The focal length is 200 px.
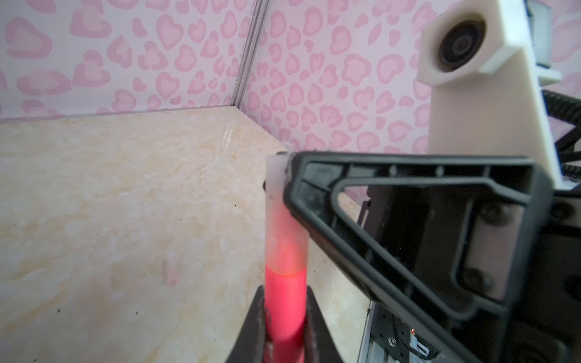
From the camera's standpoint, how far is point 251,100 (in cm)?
85.1

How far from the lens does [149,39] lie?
50.5 cm

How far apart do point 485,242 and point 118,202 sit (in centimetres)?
45.0

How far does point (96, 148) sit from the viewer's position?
1.345ft

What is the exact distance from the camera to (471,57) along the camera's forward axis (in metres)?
0.093

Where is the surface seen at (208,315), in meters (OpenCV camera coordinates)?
(-0.106, 0.177, 0.288)

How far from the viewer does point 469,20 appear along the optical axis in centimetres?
9.4

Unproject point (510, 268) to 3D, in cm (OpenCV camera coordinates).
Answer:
(6.8, 2.4, 6.1)

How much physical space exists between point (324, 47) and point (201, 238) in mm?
633

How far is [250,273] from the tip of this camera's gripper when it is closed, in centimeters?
28.8

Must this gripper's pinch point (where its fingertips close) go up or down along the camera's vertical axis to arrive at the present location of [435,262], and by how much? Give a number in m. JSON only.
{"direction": "up", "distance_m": 0.024}

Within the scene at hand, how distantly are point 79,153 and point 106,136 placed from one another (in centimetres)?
7.0

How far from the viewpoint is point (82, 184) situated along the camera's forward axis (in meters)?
0.347

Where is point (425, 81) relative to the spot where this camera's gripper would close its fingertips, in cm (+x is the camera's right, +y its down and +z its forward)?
(7.8, -10.1, 1.5)

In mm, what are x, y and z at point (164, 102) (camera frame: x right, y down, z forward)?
(-366, -227, 630)

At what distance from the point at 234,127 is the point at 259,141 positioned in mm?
94

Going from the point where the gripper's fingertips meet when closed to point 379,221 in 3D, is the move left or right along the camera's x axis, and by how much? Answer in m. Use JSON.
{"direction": "right", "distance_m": 0.047}

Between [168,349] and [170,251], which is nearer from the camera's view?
[168,349]

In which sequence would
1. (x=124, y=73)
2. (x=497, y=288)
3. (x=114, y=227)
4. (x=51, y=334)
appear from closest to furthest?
(x=497, y=288)
(x=51, y=334)
(x=114, y=227)
(x=124, y=73)

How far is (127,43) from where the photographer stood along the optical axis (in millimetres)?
475

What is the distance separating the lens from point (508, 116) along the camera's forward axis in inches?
3.45

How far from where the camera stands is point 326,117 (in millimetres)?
713

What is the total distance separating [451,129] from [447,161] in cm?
6.2

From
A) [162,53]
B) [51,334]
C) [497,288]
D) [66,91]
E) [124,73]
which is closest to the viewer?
[497,288]

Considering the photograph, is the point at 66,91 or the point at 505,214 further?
the point at 66,91

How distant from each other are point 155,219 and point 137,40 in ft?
1.374

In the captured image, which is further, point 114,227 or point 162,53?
point 162,53
